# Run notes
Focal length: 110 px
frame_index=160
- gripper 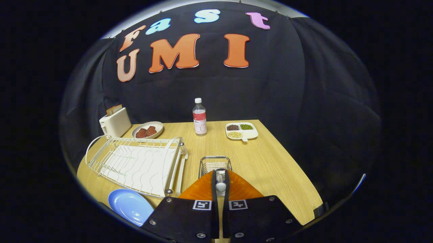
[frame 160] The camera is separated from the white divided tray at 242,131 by 20.4 inches.
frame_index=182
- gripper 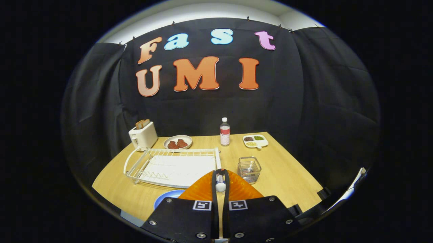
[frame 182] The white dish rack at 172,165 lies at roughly 18.4 inches from the camera.
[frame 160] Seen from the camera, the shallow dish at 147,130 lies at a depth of 20.6 inches.
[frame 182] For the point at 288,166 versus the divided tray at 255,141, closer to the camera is the point at 288,166.
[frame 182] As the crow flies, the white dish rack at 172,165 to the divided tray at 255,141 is 20.2 inches.
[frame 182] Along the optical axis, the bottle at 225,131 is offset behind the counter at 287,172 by 9.6 inches.
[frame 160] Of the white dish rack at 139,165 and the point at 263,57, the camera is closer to the white dish rack at 139,165.
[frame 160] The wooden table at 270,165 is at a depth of 12.8 inches.
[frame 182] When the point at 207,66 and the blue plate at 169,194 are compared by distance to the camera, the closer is the blue plate at 169,194.
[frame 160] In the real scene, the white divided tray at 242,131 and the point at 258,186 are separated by 12.5 inches, point to point.
